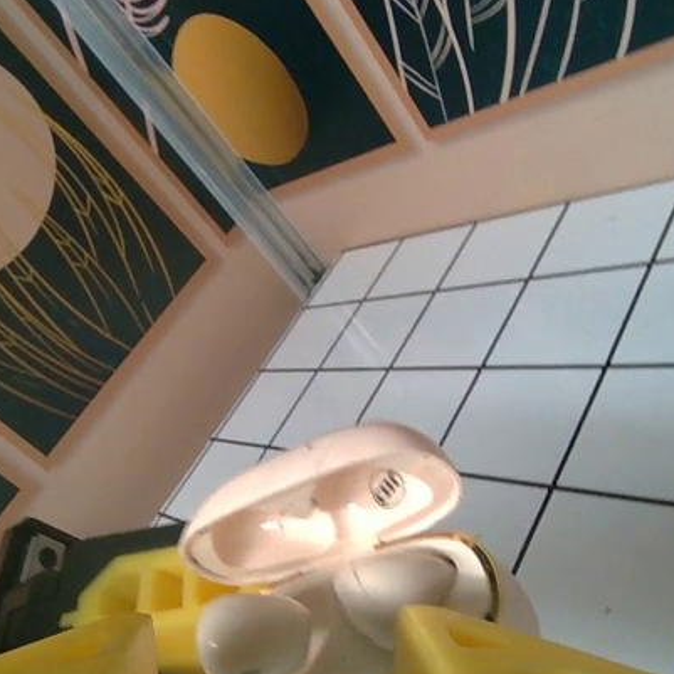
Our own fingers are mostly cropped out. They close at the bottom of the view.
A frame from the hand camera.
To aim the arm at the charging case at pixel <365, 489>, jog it 1.5 centimeters right and 1.0 centimeters up.
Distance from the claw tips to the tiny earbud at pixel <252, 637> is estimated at 1.5 centimeters.
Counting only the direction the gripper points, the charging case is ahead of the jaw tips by 2.3 centimeters.
